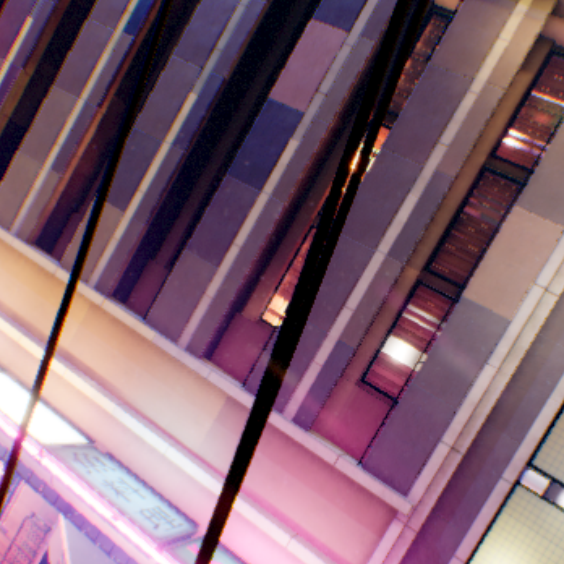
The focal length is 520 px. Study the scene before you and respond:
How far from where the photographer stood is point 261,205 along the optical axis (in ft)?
40.8

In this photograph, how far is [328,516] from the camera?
1004 cm

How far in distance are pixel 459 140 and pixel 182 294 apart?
23.0 feet

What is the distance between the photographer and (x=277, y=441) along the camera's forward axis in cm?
1094

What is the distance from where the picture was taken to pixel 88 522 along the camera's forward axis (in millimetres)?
14466

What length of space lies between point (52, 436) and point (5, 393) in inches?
76.2

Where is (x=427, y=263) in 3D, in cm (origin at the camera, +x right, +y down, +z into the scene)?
(341, -40, 1194)

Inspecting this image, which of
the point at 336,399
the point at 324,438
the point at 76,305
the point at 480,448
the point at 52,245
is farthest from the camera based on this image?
the point at 52,245

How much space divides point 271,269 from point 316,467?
17.1 ft

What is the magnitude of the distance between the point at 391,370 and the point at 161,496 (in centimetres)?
601

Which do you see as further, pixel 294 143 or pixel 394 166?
pixel 294 143

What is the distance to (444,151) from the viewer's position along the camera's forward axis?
10899mm

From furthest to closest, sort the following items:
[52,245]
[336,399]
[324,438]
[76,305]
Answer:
1. [52,245]
2. [76,305]
3. [336,399]
4. [324,438]

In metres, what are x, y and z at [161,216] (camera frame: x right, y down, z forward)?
(-3.04, -1.57, 14.73)

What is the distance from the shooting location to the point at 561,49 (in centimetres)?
1194

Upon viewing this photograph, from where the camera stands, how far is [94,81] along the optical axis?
613 inches

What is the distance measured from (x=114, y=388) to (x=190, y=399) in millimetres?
2166

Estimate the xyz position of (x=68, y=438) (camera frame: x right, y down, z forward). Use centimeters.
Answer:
(-477, 364, 1220)

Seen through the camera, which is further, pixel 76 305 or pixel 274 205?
pixel 76 305

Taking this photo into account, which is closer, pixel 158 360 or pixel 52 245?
pixel 158 360

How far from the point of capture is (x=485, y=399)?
9.28m

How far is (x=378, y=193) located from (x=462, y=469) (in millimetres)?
5960

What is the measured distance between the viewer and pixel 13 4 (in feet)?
57.9
